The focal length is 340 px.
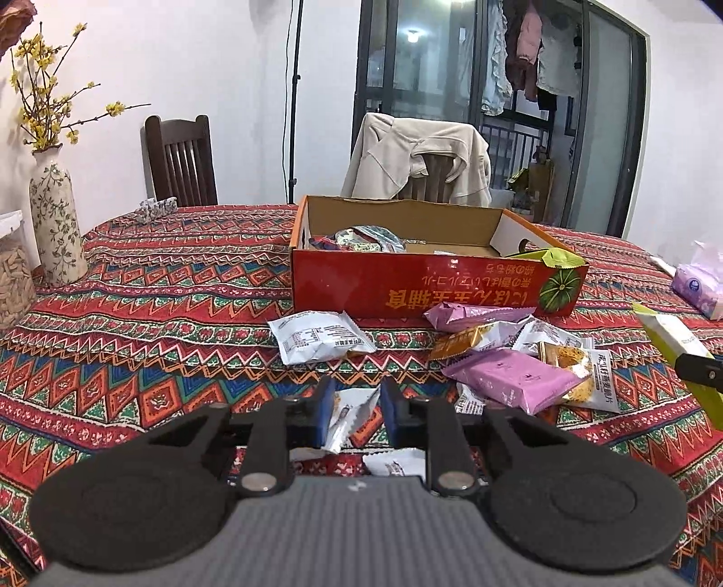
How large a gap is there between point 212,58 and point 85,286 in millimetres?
1139

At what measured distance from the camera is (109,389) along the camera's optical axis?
20.4cm

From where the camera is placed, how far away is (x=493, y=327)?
23.9 centimetres

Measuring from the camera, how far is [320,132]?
170.4 cm

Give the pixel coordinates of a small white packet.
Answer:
(350, 416)

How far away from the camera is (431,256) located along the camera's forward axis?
29.5 centimetres

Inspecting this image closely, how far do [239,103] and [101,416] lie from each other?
5.376ft

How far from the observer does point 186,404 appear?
21.1 centimetres

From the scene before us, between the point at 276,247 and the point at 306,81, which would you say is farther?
the point at 306,81

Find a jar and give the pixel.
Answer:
[14,285]

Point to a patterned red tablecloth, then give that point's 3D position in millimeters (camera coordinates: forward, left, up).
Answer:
(158, 316), at (301, 204, -16)

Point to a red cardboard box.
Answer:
[407,285]

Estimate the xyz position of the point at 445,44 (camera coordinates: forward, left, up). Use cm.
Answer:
(162.9, -54.9, 162.5)

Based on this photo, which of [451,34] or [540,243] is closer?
[540,243]

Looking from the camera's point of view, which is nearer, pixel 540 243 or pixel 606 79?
pixel 540 243

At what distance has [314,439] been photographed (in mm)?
92

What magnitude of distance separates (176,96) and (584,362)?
115.7 centimetres

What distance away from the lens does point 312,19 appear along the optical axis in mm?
1365

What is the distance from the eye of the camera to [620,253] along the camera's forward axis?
644mm

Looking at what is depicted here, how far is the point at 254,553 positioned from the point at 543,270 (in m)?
0.353

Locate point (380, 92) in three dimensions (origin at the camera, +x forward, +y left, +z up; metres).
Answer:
(1.757, -0.131, 1.256)

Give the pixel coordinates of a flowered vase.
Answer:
(57, 217)

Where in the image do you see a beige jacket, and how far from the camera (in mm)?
(416,158), 1167 mm
